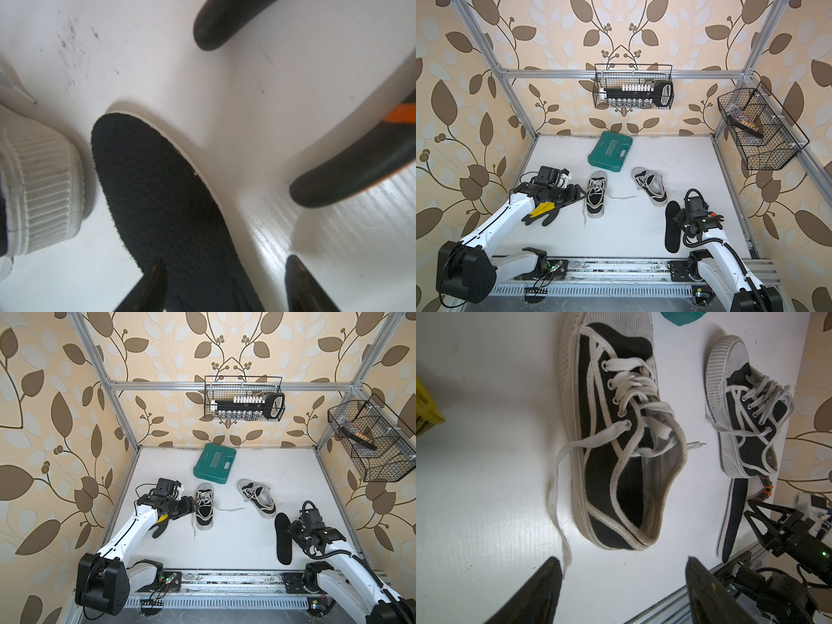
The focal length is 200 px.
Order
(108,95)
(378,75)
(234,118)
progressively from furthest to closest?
1. (108,95)
2. (234,118)
3. (378,75)

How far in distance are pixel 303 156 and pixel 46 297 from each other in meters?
0.281

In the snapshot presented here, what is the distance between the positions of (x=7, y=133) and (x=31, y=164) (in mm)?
24

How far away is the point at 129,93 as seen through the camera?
0.123m

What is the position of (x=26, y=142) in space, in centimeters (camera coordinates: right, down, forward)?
(-10.8, -0.7, 12.6)

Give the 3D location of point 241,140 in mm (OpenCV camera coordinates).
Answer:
(18, -8, 101)

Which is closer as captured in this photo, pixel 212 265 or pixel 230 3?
pixel 230 3

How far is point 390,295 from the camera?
0.088 meters

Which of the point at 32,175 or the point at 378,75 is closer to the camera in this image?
the point at 378,75

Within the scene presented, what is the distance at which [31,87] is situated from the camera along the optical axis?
0.159 m

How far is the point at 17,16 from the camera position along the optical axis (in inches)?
6.01

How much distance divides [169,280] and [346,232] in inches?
4.24

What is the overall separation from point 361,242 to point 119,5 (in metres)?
0.172

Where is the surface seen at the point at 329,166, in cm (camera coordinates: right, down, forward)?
(4.9, 0.4, 7.6)

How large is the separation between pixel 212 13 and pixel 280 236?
10.4 cm

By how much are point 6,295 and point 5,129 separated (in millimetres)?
238

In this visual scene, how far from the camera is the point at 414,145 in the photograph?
2.33 inches

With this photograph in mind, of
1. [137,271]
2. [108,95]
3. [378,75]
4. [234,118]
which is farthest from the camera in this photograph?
[137,271]

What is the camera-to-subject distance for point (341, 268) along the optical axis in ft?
0.311

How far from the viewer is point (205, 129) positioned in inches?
4.27

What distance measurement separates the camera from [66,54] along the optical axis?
0.453 ft

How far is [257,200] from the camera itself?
4.13 inches

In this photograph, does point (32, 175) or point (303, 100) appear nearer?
point (303, 100)
